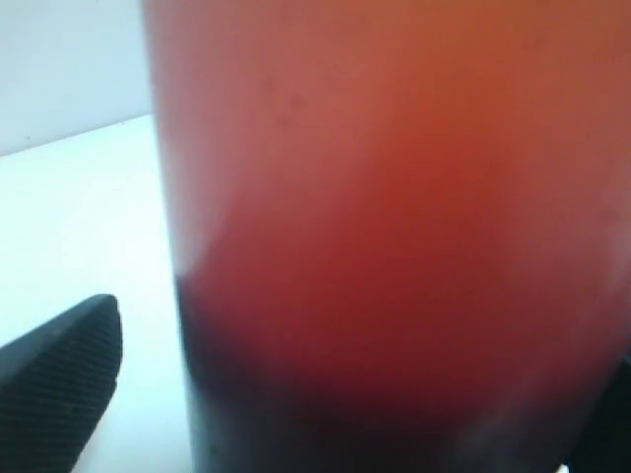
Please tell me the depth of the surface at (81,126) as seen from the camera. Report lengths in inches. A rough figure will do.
~11 inches.
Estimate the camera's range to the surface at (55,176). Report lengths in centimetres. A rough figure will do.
~24 centimetres.
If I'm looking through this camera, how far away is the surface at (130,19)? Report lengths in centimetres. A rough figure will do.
~28 centimetres.
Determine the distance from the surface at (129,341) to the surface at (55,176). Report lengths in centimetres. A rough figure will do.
~13 centimetres.
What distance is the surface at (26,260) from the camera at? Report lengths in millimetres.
~188 millimetres.
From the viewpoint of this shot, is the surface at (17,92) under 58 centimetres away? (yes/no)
Yes.
